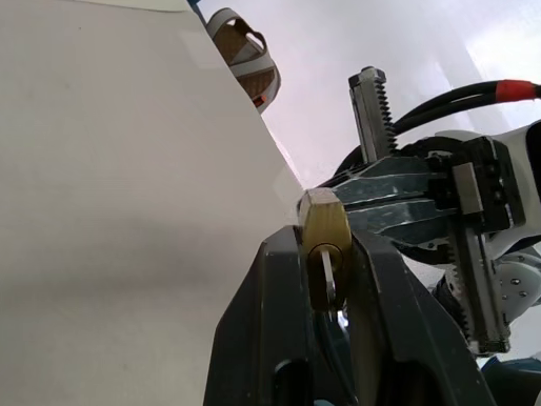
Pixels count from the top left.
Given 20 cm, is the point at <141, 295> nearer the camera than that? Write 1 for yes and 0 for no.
0
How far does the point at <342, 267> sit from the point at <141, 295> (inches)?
Approximately 8.3 in.
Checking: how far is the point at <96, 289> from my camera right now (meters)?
Roughly 0.242 m.
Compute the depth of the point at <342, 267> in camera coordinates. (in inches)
It's about 3.6 in away.
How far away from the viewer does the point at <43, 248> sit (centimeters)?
It's about 22.7 cm away.
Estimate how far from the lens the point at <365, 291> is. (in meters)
It's about 0.074 m away.
